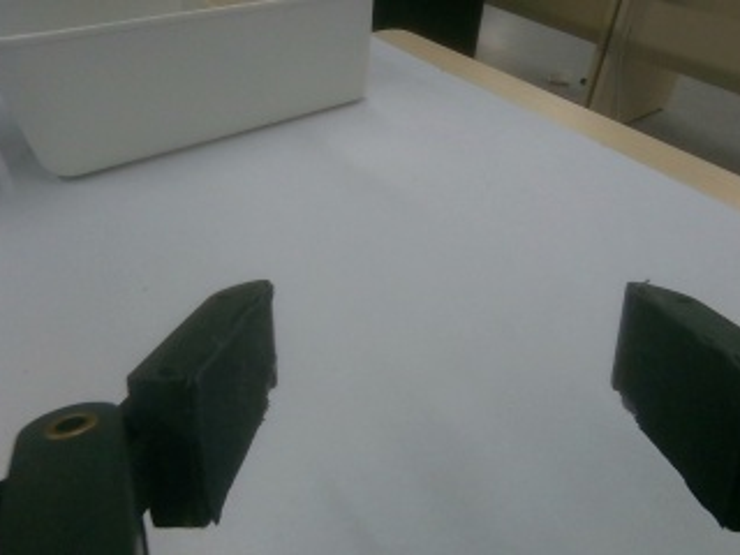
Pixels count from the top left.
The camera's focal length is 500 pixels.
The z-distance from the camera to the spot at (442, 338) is 25 cm.
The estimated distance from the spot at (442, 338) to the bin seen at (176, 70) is 25 cm.
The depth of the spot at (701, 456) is 7 cm.
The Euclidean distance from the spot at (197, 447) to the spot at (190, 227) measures 27 cm.
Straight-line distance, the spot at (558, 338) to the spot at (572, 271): 6 cm.
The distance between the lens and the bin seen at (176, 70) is 34 cm.
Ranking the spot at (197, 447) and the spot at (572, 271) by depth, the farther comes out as the spot at (572, 271).
